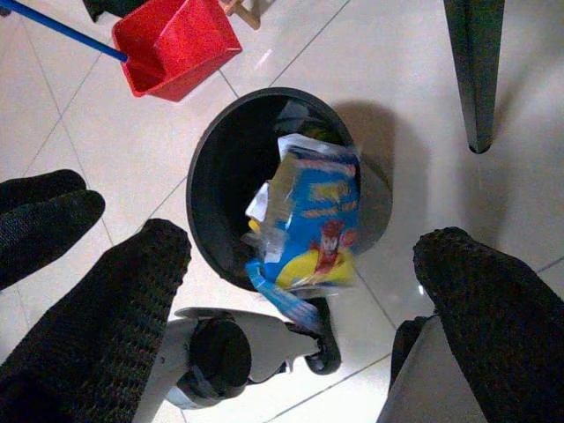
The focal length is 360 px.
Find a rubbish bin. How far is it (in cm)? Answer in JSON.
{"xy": [220, 169], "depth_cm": 53.9}
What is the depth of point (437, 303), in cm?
9.1
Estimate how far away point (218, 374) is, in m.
0.345
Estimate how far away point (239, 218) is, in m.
0.556
